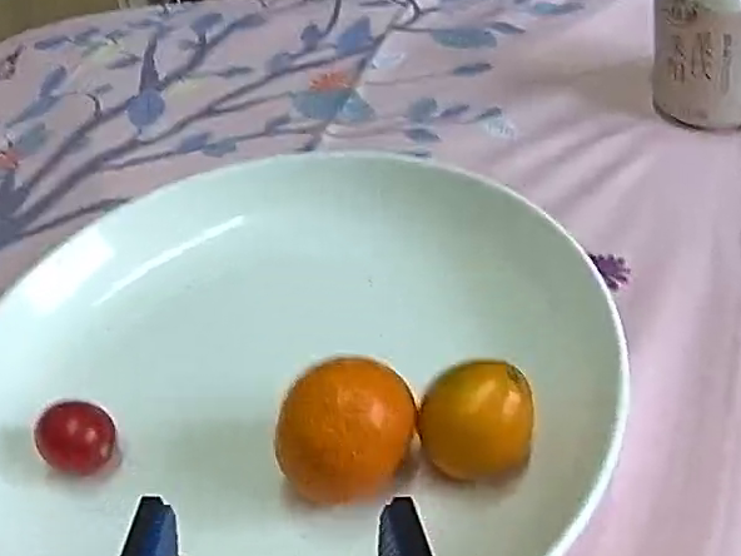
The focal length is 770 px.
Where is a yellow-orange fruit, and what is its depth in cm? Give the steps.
Pixel: (477, 420)
Edges: (476, 360), (476, 483)
Apparent size = 483 - 360 = 123 px
True size: about 3.9 cm
Distance from the camera = focal length * true size / apparent size = 770 * 3.9 / 123 = 24.4 cm
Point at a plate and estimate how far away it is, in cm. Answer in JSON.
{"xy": [227, 276], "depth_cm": 34.9}
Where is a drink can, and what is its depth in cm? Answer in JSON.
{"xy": [705, 40], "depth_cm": 33.6}
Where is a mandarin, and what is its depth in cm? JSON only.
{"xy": [348, 428], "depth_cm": 22.6}
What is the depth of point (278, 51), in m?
0.538
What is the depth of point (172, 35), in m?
0.600
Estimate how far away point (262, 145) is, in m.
0.451
